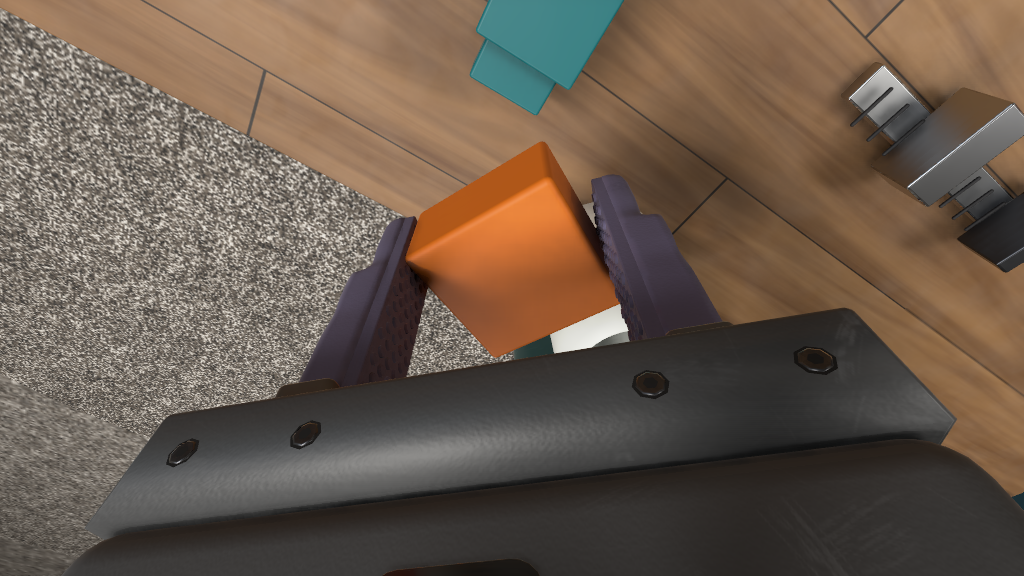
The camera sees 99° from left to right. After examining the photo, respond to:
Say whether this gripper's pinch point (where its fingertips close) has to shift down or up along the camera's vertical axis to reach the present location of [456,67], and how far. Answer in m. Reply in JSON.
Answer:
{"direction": "up", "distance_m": 0.147}

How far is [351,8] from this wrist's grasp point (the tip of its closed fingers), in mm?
267

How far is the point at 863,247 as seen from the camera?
438 millimetres

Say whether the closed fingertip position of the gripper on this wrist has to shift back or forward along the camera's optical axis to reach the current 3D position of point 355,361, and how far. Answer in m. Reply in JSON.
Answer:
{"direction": "back", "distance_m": 0.055}

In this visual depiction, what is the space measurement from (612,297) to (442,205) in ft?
0.204

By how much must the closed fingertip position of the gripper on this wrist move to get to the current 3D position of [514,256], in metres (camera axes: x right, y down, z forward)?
(0.002, 0.013, -0.023)

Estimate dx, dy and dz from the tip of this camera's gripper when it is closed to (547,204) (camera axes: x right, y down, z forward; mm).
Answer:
(11, 0, -33)

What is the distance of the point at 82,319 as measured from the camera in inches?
63.97

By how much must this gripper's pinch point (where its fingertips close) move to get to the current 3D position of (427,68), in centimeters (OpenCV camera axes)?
(-6.3, -14.6, 18.8)

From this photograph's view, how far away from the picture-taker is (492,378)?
0.217ft

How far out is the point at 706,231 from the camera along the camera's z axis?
42.7cm

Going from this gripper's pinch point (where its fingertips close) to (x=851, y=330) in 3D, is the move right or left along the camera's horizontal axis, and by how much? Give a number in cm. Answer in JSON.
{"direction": "right", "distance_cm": 4.7}

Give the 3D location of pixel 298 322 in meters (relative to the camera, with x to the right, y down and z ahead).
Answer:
(-0.792, 0.128, 1.636)

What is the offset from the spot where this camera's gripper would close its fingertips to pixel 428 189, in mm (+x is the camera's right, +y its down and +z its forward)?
(-74, -67, 249)

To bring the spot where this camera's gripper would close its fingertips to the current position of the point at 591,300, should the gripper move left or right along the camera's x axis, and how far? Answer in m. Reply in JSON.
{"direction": "right", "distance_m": 0.027}

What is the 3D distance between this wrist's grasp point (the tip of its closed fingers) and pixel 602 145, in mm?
257

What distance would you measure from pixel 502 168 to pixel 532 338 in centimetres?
5.6

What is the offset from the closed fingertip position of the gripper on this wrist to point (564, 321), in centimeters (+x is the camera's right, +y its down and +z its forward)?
(1.9, 3.3, -0.7)

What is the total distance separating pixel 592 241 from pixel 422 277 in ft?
0.171

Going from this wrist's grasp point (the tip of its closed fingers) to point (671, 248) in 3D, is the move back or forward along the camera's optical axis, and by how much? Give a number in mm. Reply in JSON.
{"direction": "back", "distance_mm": 48}
